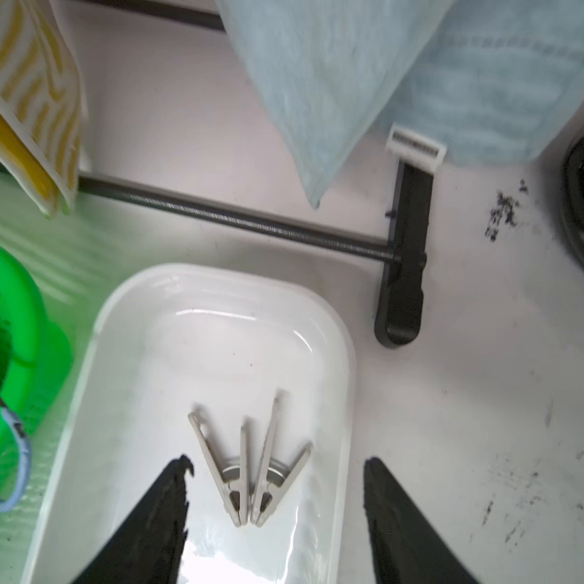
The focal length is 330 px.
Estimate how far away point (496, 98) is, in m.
0.12
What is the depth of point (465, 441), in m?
0.25
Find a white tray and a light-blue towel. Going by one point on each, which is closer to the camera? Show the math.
White tray: at (205, 337), depth ≈ 26.2 cm
Light-blue towel: at (480, 71), depth ≈ 11.1 cm
Compare the depths: 11.1 < 26.2
Closer to the camera: light-blue towel
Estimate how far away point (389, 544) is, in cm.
7.5
